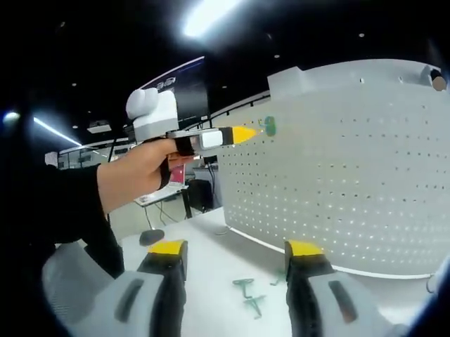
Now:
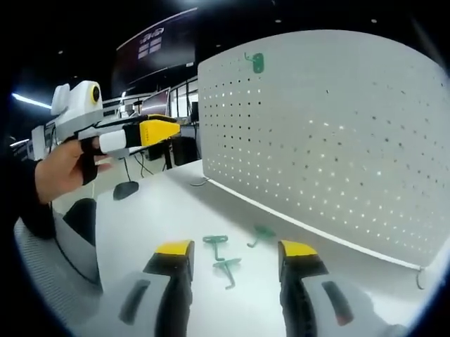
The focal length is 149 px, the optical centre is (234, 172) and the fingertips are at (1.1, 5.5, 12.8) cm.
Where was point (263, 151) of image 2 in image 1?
[279, 195]
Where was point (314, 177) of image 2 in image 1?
[326, 212]
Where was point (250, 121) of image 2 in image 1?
[266, 169]
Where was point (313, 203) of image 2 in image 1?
[327, 234]
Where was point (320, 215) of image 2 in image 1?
[334, 243]
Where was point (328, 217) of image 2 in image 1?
[339, 244]
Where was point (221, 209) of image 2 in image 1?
[246, 254]
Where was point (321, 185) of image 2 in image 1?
[332, 219]
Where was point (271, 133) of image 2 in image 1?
[286, 178]
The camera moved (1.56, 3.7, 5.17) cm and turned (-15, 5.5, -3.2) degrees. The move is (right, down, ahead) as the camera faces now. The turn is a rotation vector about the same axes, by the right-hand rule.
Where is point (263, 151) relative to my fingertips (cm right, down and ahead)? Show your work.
Same point in image 1: (279, 195)
Lens distortion: too large to triangulate
Depth: about 29.1 cm
Right of the camera: about 5.8 cm
Down from the camera: about -4.2 cm
Offset = (right, down, depth) - fingertips = (5.8, -4.2, 29.1) - (1.1, 5.5, 12.8) = (4.7, -9.7, 16.3) cm
Between the fingers? no
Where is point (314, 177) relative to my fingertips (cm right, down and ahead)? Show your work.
Same point in image 1: (326, 212)
Lens distortion: too large to triangulate
Depth: about 22.7 cm
Right of the camera: about 13.7 cm
Down from the camera: about 0.9 cm
Offset = (right, down, depth) - fingertips = (13.7, 0.9, 22.7) - (1.1, 5.5, 12.8) = (12.6, -4.6, 9.9) cm
Between the fingers? no
